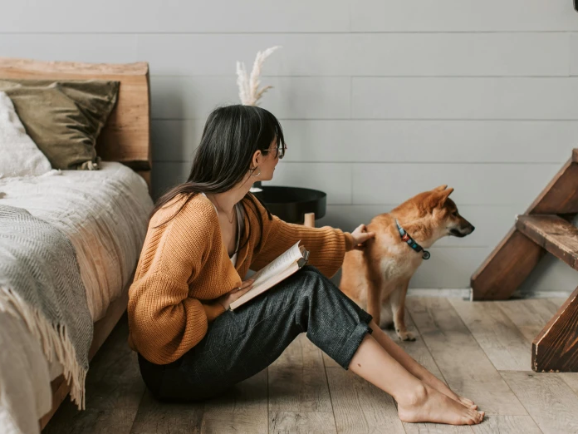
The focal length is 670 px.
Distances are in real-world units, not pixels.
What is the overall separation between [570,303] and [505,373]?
290mm

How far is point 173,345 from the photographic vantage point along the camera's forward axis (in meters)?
1.72

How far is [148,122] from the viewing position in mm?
2658

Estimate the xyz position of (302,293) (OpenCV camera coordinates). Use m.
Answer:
(0.03, 0.19, 1.71)

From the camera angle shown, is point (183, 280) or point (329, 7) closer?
point (183, 280)

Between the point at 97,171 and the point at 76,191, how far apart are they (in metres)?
0.34

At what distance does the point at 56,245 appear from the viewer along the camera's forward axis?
1530 millimetres

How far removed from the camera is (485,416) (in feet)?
5.84

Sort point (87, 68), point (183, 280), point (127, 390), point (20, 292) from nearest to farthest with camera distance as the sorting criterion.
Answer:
point (20, 292) < point (183, 280) < point (127, 390) < point (87, 68)

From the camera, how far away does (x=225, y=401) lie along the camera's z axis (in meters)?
1.87

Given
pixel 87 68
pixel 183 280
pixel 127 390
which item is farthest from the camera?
pixel 87 68

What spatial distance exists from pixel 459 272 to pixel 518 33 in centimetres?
100

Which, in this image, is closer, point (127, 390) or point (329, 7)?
point (127, 390)

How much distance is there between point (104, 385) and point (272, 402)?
1.66 ft

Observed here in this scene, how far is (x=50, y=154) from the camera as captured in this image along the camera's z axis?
2.39 m

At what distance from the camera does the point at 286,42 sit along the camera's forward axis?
2690mm

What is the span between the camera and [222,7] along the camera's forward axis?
2674 millimetres

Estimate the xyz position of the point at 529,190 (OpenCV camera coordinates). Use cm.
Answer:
(100, -11, 280)

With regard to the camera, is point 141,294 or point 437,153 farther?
point 437,153

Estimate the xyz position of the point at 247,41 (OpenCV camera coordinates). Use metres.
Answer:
(-0.17, -0.70, 2.70)

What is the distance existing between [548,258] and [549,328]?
35.1 inches

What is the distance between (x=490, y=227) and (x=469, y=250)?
13 cm

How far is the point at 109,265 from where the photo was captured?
1935 mm
